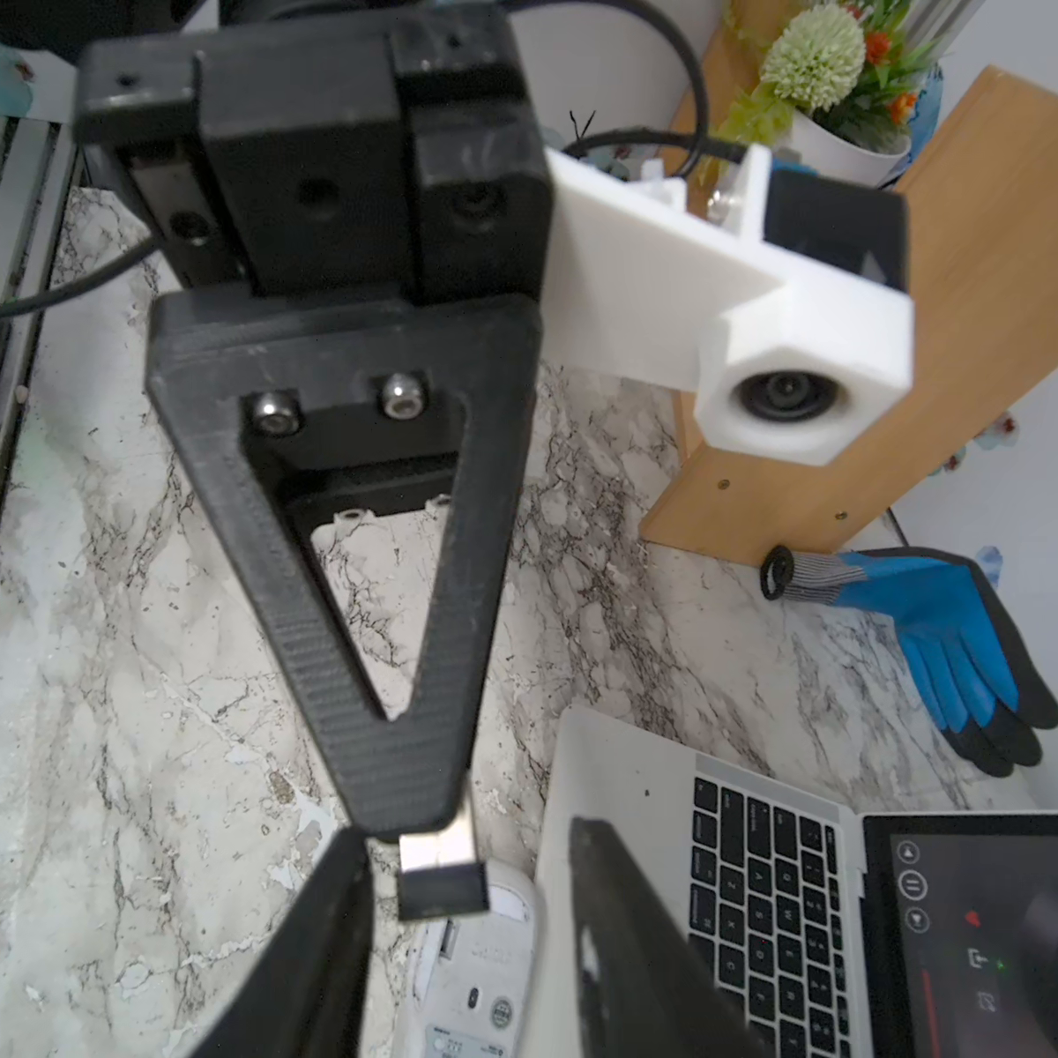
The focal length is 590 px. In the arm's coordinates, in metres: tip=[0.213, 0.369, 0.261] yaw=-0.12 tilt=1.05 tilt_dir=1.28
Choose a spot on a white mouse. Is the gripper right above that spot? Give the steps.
White mouse: at (477, 990)
Spot straight below the gripper: (462, 863)
Offset right in the image ≈ 0.072 m
Offset up in the image ≈ -0.032 m
Image right, in the arm's axes = (cos(yaw), sin(yaw)) = (cos(-0.12), sin(-0.12)) = (0.993, -0.120)
Image up, in the arm's axes = (-sin(yaw), cos(yaw)) = (0.120, 0.993)
Move = offset right × image right + offset up × image up = 0.072 × (0.993, -0.120) + (-0.032) × (0.120, 0.993) = (0.068, -0.040) m
New position = tip + move = (0.213, 0.369) + (0.068, -0.040) = (0.281, 0.329) m
Distance to move = √(0.068² + (-0.040)²) = 0.079 m
Lined up (within 0.02 m)? 0.079 ≥ 0.02, so no
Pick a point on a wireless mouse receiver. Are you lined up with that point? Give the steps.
Wireless mouse receiver: at (437, 875)
Spot straight below the gripper: (462, 863)
Offset right in the image ≈ -0.007 m
Offset up in the image ≈ -0.003 m
Image right, in the arm's axes = (cos(yaw), sin(yaw)) = (cos(-0.12), sin(-0.12)) = (0.993, -0.120)
Image up, in the arm's axes = (-sin(yaw), cos(yaw)) = (0.120, 0.993)
Move = offset right × image right + offset up × image up = -0.007 × (0.993, -0.120) + (-0.003) × (0.120, 0.993) = (-0.007, -0.002) m
New position = tip + move = (0.213, 0.369) + (-0.007, -0.002) = (0.206, 0.367) m
Distance to move = √((-0.007)² + (-0.002)²) = 0.007 m
Lined up (within 0.02 m)? 0.007 < 0.02, so yes
